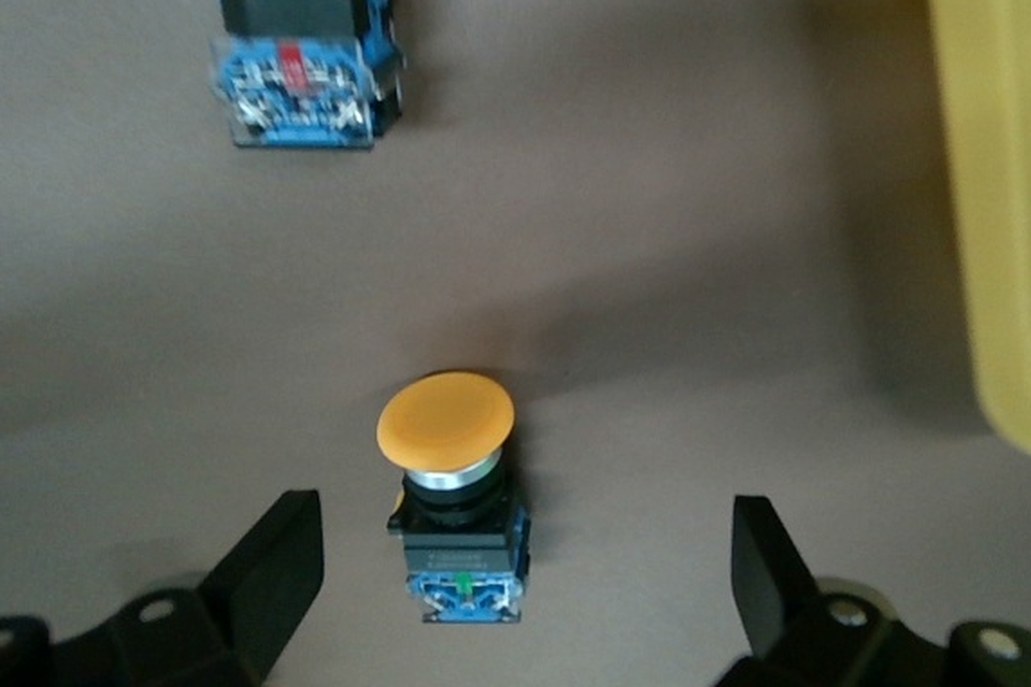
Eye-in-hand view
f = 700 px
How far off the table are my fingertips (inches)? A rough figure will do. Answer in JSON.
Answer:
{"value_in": 2}
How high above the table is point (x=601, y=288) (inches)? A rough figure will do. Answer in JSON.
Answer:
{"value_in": 0}
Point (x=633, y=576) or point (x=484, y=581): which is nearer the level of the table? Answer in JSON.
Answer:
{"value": "point (x=633, y=576)"}
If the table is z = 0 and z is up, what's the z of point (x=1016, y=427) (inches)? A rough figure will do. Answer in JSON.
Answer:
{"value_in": 1}
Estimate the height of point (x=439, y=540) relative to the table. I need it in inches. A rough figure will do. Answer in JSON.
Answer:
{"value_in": 1}
